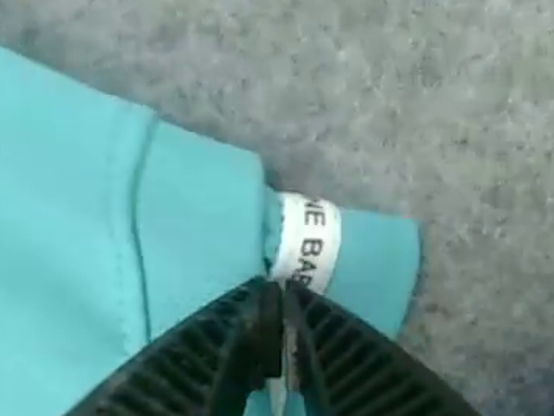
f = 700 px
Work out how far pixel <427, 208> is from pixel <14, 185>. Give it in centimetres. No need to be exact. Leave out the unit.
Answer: 7
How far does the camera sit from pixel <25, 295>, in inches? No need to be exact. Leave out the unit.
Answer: 5
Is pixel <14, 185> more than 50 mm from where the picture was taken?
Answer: yes
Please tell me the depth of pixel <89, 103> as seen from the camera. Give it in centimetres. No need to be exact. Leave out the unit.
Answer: 12
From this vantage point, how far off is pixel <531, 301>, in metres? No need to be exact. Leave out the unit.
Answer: 0.13
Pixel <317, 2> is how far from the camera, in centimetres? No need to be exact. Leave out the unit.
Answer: 12
